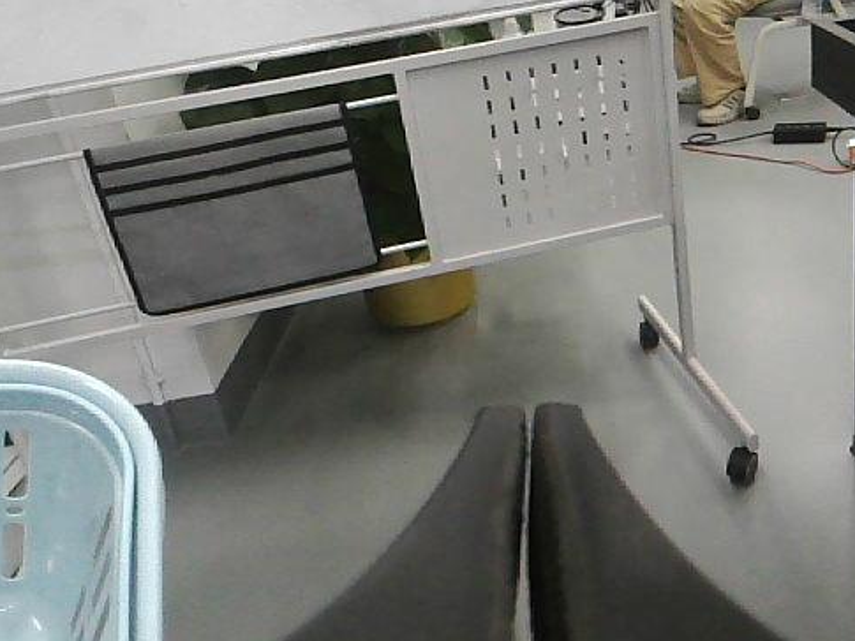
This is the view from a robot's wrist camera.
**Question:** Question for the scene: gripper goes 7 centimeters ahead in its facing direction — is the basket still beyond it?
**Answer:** yes

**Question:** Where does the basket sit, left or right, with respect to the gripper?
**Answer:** left

